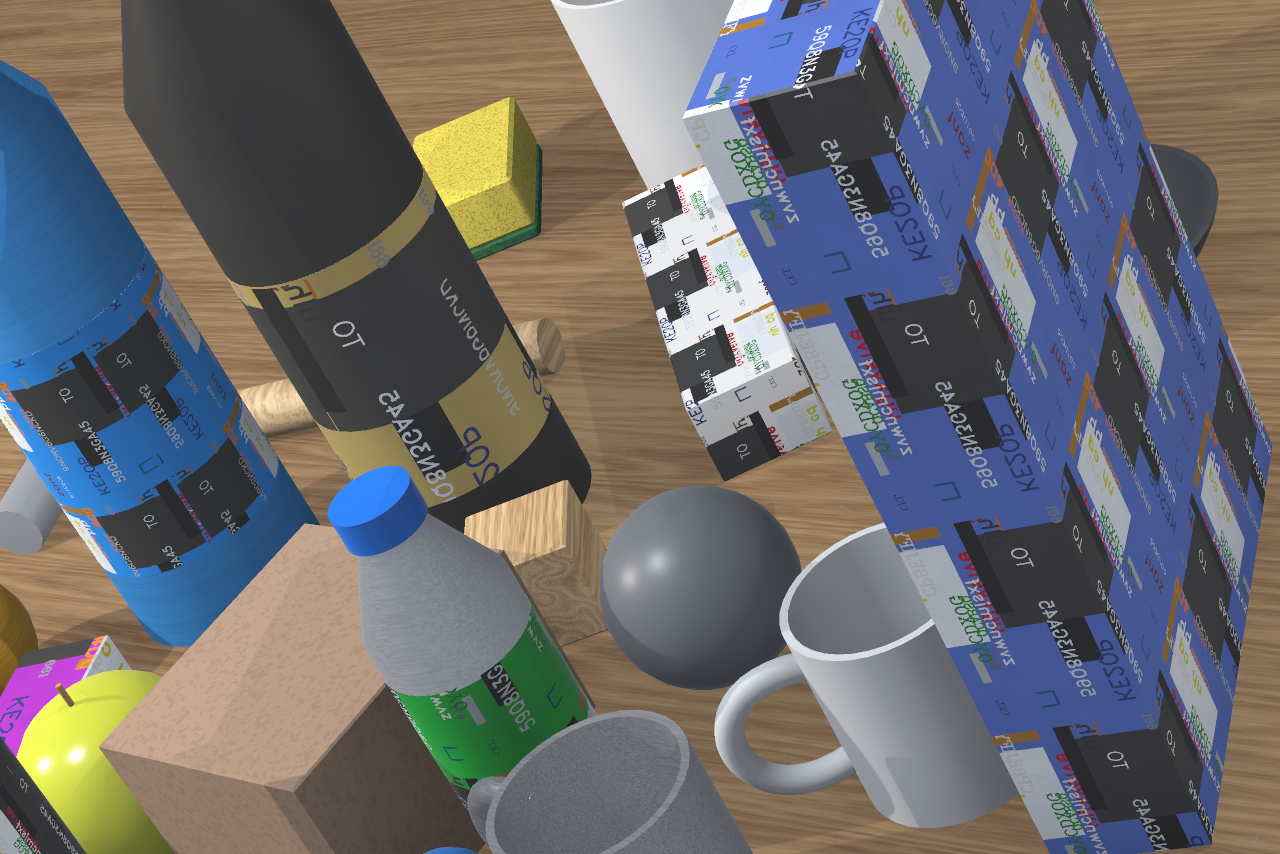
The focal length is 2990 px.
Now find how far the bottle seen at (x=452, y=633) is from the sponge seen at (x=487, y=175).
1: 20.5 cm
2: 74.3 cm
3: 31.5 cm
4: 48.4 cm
4
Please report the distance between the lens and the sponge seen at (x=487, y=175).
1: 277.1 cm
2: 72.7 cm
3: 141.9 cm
3
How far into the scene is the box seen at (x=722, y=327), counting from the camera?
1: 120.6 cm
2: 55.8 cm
1
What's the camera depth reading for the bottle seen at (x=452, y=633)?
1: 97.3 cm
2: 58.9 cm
1
